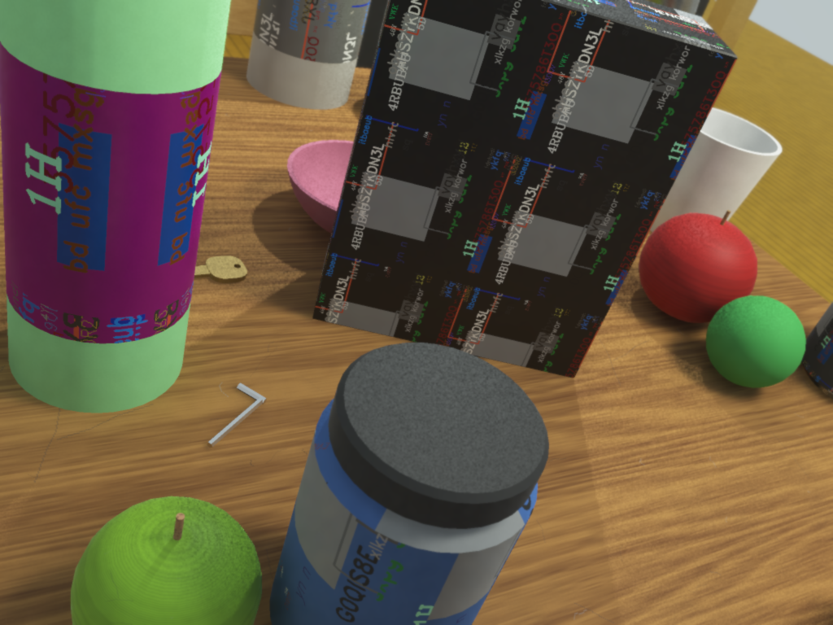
Input: Where along the depth axis is the box seen at (513, 169), counting from the camera?
Output: 0.39 m.
Input: Now determine: the ball seen at (756, 341) or the point at (475, 141), which is farther from the camera?
Output: The ball seen at (756, 341).
Input: The hex key seen at (242, 416) or the point at (802, 420): which one is farther away from the camera?
Output: The point at (802, 420).
